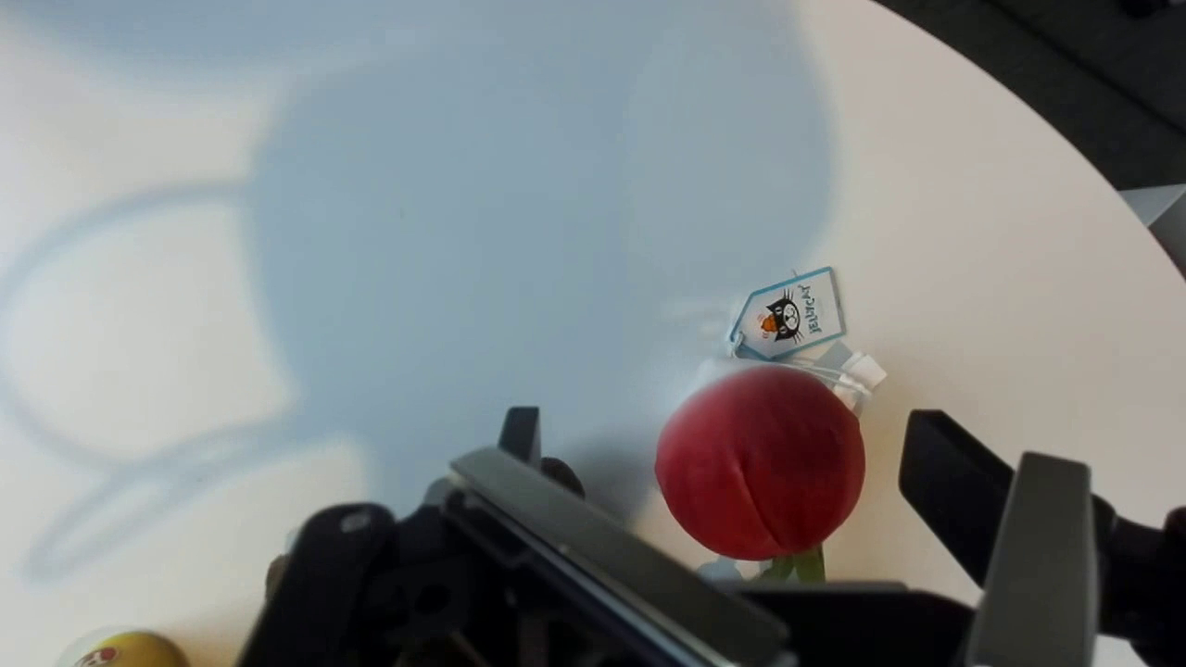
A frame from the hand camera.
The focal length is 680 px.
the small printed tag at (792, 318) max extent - 0.049 m.
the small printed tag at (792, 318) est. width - 0.031 m.
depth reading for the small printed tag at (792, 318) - 0.293 m.
